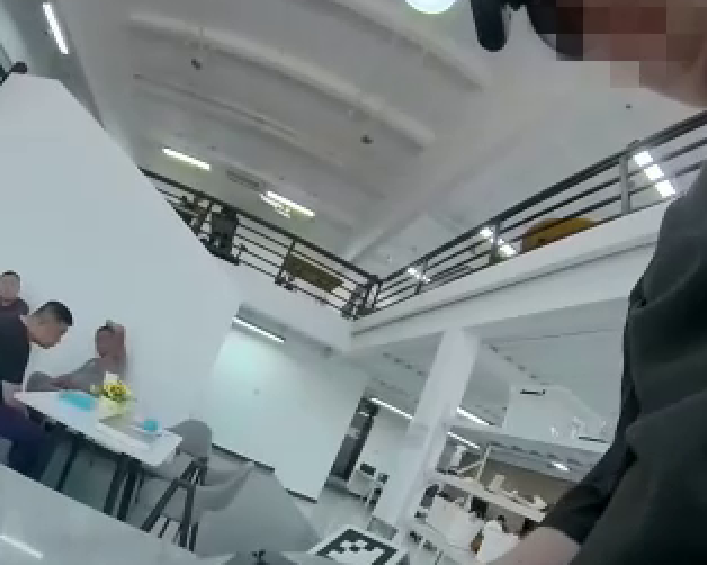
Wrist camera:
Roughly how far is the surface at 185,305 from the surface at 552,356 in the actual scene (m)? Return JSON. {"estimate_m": 3.6}
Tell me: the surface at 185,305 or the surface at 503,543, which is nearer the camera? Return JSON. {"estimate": "surface at 503,543"}
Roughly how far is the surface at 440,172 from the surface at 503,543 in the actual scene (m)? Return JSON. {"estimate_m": 4.9}
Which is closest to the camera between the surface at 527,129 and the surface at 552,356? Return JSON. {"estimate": "surface at 552,356"}
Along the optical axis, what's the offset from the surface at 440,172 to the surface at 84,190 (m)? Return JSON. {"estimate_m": -2.6}
